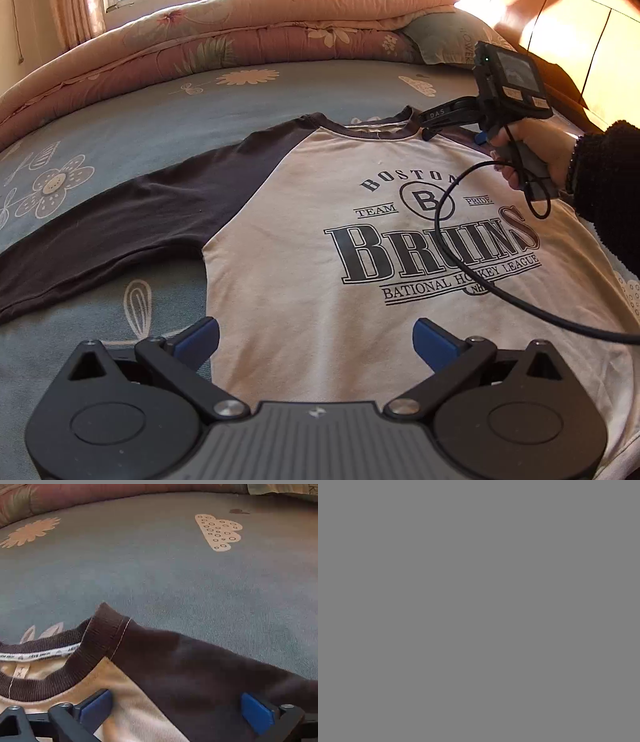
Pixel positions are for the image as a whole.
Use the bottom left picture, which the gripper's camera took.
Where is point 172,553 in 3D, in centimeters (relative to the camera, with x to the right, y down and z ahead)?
(1.6, -7.3, 27.8)

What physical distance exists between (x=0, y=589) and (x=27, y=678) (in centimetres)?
19.2

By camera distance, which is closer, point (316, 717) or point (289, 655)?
point (316, 717)

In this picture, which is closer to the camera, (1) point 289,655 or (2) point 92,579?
(1) point 289,655

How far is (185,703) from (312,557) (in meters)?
0.27

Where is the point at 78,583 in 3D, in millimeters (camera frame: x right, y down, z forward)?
(-90, -33, 249)

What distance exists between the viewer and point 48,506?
52.5cm

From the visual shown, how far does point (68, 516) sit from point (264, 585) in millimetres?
447

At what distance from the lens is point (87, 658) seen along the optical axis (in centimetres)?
15.6

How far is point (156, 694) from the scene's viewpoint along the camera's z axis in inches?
5.41

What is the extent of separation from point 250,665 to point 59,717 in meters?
0.12

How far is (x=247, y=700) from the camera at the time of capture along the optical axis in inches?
4.74

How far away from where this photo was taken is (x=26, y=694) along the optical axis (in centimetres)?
14.7

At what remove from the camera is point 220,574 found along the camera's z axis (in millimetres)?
238

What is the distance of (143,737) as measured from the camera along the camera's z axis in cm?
11.6

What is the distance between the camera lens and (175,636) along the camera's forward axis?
0.17m

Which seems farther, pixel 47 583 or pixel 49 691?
pixel 47 583
